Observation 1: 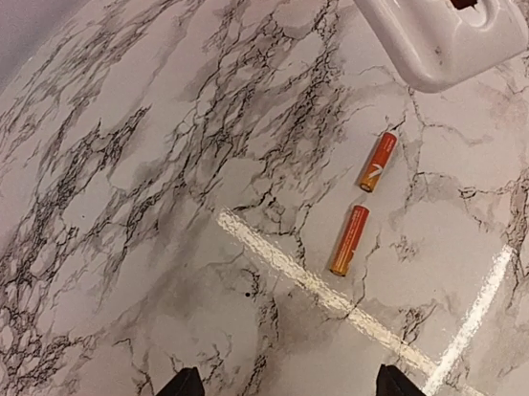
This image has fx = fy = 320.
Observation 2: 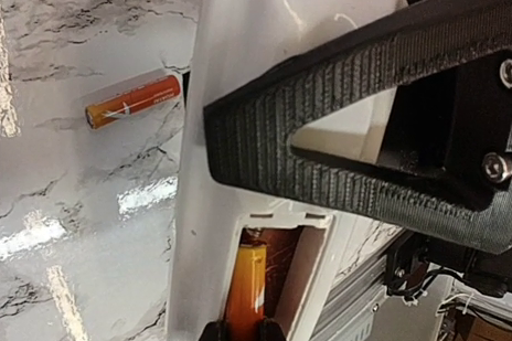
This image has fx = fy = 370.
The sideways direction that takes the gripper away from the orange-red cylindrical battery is right.
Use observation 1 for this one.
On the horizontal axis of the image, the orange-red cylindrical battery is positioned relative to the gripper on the right.
